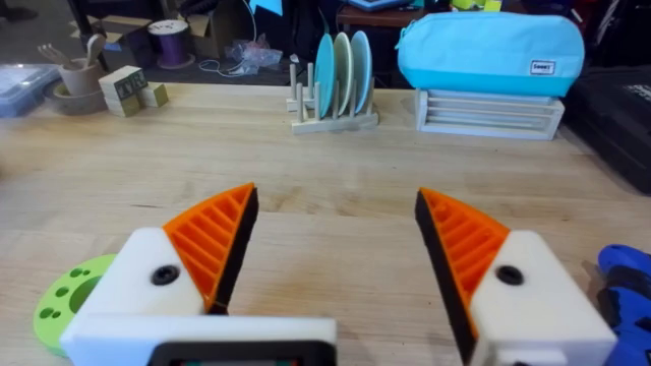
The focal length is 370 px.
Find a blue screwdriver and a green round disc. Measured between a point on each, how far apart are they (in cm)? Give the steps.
Blue screwdriver: pixel (626, 280), depth ~ 29.3 cm
Green round disc: pixel (66, 299), depth ~ 29.2 cm
Offset across the image ~ 44.0 cm
Depth offset = 29.3 - 29.2 = 0.1 cm
Straight-line distance = sqrt(offset across the image**2 + depth offset**2) = sqrt(44.0**2 + 0.1**2) = 44.0 cm
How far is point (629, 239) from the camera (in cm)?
35.9
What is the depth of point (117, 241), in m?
0.361
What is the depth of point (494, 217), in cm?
38.2
